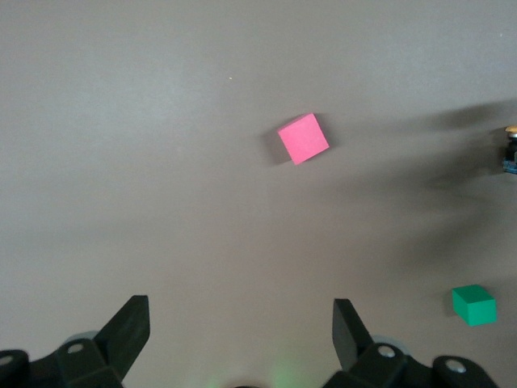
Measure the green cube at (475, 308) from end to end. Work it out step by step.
Real size ≈ 7.0 cm
Edges: (471, 285), (478, 324)
Apparent size = √((478 − 471)² + (324 − 285)²) = 40 px
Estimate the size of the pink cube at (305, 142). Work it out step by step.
Real size ≈ 6.2 cm
Edges: (294, 120), (313, 156)
Apparent size = √((313 − 294)² + (156 − 120)²) = 41 px
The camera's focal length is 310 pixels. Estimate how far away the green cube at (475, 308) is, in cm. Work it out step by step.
Depth = focal length × real size / apparent size = 310 × 7.0 / 40 = 54.2 cm
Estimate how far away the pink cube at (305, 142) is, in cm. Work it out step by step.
Depth = focal length × real size / apparent size = 310 × 6.2 / 41 = 46.9 cm
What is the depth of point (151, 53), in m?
0.507
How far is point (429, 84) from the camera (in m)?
0.512
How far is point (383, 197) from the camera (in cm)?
56.3
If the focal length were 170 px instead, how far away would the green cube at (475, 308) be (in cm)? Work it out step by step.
Depth = focal length × real size / apparent size = 170 × 7.0 / 40 = 29.8 cm
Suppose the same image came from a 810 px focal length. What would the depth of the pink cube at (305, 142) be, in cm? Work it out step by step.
Depth = focal length × real size / apparent size = 810 × 6.2 / 41 = 122.5 cm
